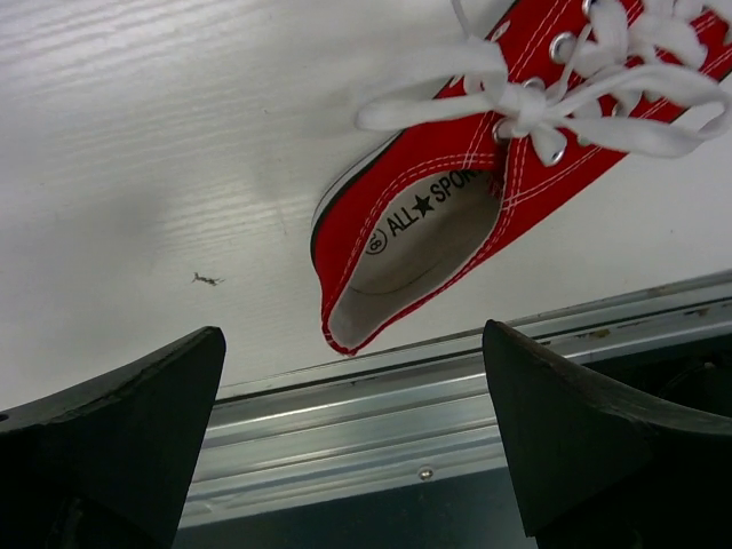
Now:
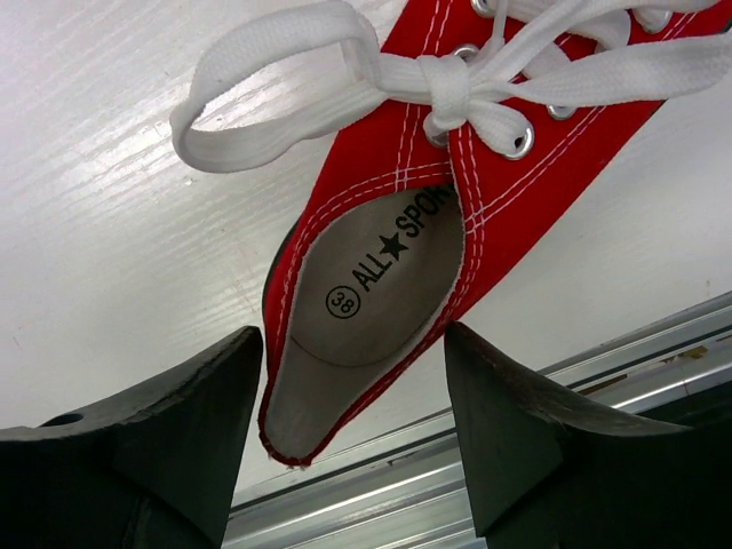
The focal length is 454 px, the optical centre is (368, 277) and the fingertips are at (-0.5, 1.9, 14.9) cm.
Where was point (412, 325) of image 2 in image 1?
[421, 268]
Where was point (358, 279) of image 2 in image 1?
[390, 225]
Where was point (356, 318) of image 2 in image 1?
[380, 255]
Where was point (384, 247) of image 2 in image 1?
[416, 205]
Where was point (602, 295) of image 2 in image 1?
[552, 276]
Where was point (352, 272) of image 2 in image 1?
[387, 219]
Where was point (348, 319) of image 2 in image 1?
[374, 255]
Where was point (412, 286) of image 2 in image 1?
[431, 239]
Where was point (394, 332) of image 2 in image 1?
[405, 272]
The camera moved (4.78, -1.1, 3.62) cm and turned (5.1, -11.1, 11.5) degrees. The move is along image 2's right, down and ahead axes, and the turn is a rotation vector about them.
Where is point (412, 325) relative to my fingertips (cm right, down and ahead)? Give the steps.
In image 1: (421, 268)
Lens distortion: small
Corrected for the turn = (421, 268) rotated by (-5.1, 11.1, -11.5) degrees = (514, 289)
Shift in x = 514 - 412 = 102 px
Pixels from centre = 514 - 368 = 146 px
Depth = (focal length × move right - pixels from centre × move ahead) / shift = (454 × 4.78 - 146 × 3.62) / 102 = (2170.12 - 528.52) / 102 = 1641.6 / 102 = 16.1 cm
Right of the camera = (x - centre x) × depth / focal length = (412 - 368) × 16.1 / 454 = 1.6 cm
Down from the camera = (y - centre y) × depth / focal length = (325 - 277) × 16.1 / 454 = 1.7 cm
Offset = (right, down, depth) - fingertips = (1.6, 1.7, 16.1) - (-0.5, 1.9, 14.9) = (2.1, -0.2, 1.2) cm
Between the fingers? maybe
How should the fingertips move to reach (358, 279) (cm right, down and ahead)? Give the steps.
In image 1: (390, 225)
Lens distortion: small
Corrected for the turn = (390, 225) rotated by (-5.1, 11.1, -11.5) degrees = (472, 252)
Shift in x = 472 - 358 = 114 px
Pixels from centre = 472 - 368 = 104 px
Depth = (focal length × move right - pixels from centre × move ahead) / shift = (454 × 4.78 - 104 × 3.62) / 114 = (2170.12 - 376.48) / 114 = 1793.64 / 114 = 15.7 cm
Right of the camera = (x - centre x) × depth / focal length = (358 - 368) × 15.7 / 454 = -0.3 cm
Down from the camera = (y - centre y) × depth / focal length = (279 - 277) × 15.7 / 454 = 0.1 cm
Offset = (right, down, depth) - fingertips = (-0.3, 0.1, 15.7) - (-0.5, 1.9, 14.9) = (0.2, -1.8, 0.8) cm
Between the fingers? no
